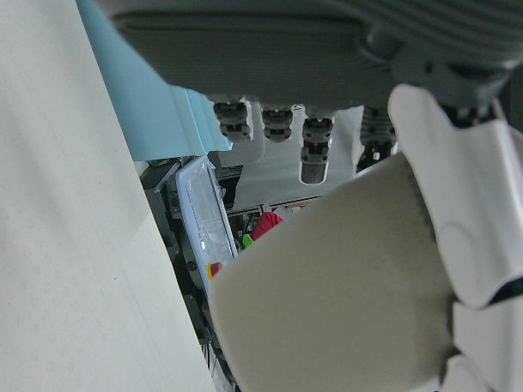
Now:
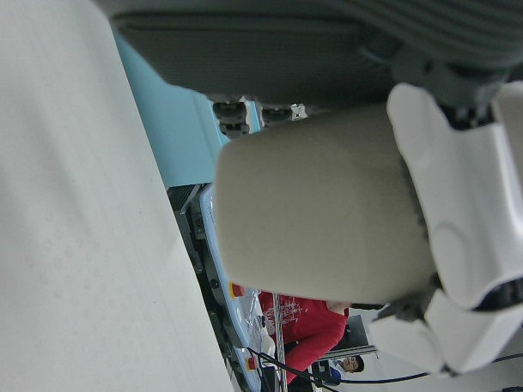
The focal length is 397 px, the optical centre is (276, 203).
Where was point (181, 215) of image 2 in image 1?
[155, 193]
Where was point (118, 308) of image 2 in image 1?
[68, 280]
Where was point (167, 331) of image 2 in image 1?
[130, 310]
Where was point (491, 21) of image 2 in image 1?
on the gripper
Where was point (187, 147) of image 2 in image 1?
[156, 118]
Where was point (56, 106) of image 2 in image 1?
out of view
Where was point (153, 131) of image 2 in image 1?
[119, 100]
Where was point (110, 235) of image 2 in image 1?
[59, 202]
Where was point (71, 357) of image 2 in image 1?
[2, 328]
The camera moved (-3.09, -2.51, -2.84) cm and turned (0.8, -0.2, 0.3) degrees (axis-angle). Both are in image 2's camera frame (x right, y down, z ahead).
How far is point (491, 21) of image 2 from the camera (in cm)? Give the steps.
Match in image 1: it moves with the camera, so can't triangulate
Depth ~ 6.0 cm
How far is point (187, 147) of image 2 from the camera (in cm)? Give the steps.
Match in image 1: (156, 118)
Lens distortion: small
Corrected for the turn = (156, 118) rotated by (-0.8, 0.2, -0.3) degrees = (157, 124)
Disparity in x = 157 - 187 = -30 px
Pixels from centre = 157 - 276 = -119 px
Depth = (focal length * move right - pixels from centre * move ahead) / disparity = (397 * (-3.09) - (-119) * (-2.84)) / (-30) = (-1226.73 - 337.96) / (-30) = -1564.69 / (-30) = 52.2 cm
